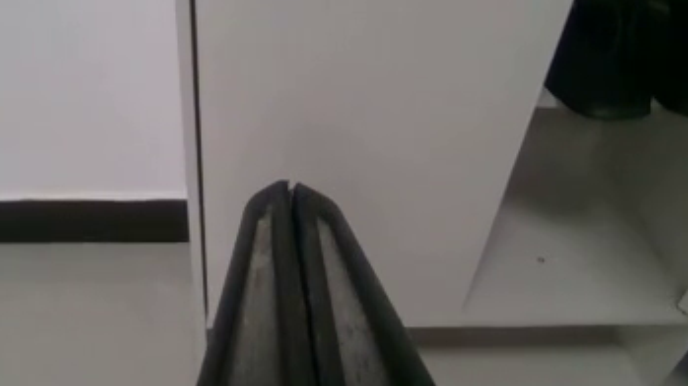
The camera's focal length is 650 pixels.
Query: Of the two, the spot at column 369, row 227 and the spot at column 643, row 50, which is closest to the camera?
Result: The spot at column 369, row 227.
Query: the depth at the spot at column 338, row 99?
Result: 43 cm.
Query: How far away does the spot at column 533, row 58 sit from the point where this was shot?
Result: 44 cm.
